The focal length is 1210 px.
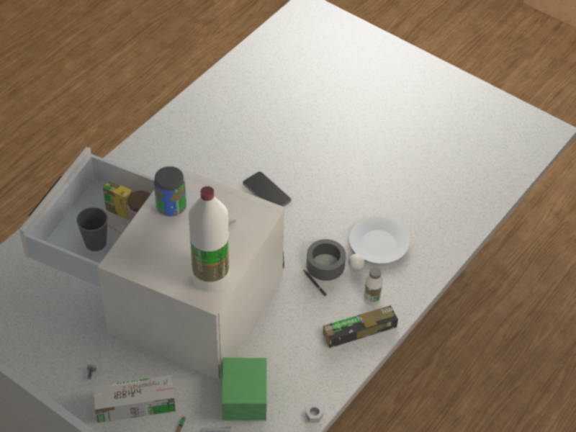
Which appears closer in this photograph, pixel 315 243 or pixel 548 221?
pixel 315 243

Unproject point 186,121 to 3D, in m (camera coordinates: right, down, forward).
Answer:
(-0.301, -0.281, 3.588)

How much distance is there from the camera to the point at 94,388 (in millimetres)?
2914

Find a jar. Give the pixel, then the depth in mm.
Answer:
[170, 191], 2915 mm

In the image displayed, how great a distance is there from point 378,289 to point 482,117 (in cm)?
78.4

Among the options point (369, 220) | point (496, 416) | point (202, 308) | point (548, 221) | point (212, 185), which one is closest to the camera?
point (202, 308)

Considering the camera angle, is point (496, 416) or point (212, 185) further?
point (496, 416)

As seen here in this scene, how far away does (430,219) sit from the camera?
11.038 feet

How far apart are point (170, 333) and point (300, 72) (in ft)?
3.666

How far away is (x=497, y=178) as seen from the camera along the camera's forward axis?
136.50 inches

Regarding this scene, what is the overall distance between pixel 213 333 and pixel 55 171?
1.633 metres

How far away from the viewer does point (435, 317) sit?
3921 millimetres

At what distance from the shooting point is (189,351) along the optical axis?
2976 millimetres

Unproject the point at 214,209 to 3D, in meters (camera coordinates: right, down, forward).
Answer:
(-0.162, -0.015, 2.652)

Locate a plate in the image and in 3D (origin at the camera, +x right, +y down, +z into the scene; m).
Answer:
(379, 240), at (0.251, 0.066, 3.307)

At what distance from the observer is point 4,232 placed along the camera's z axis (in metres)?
4.110

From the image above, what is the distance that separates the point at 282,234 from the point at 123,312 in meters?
0.447

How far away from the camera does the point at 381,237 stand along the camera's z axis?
3.312 m

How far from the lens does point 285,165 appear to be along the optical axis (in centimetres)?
348.3
